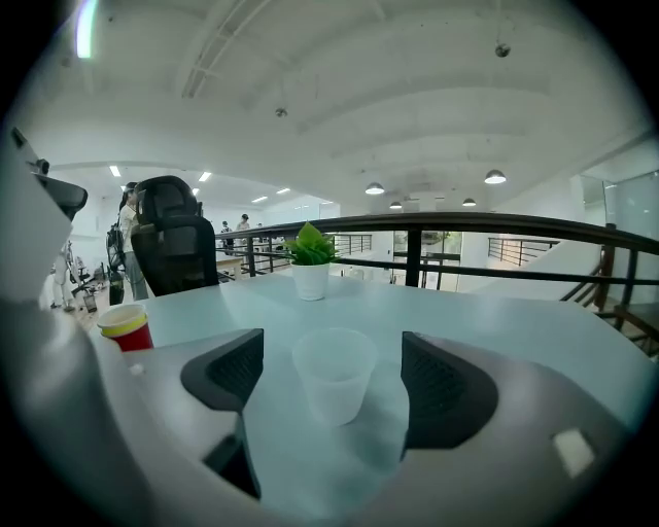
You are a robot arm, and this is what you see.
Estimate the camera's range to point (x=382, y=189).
3.65 meters

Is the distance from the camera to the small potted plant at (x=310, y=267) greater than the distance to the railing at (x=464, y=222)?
no

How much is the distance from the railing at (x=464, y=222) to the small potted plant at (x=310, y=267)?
0.62 meters

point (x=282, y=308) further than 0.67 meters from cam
no

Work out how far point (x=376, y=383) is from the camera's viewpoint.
0.15 meters

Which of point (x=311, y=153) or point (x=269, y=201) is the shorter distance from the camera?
point (x=311, y=153)

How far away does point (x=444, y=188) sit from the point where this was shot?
4.37 meters

